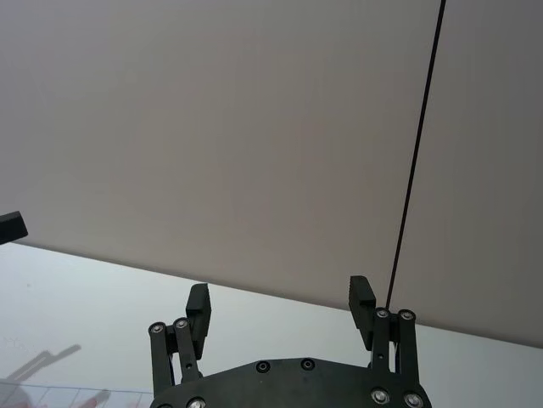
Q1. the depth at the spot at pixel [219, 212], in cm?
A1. The spot at pixel [219, 212] sits about 46.6 cm away.

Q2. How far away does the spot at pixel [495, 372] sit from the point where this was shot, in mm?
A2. Estimated at 366 mm.

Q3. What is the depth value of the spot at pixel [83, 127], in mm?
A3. Maybe 485 mm.

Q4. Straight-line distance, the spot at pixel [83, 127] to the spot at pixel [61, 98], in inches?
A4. Somewhere around 2.0 in.

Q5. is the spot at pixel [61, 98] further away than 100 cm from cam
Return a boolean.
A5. false

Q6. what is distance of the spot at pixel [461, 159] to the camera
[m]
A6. Maybe 0.345 m.

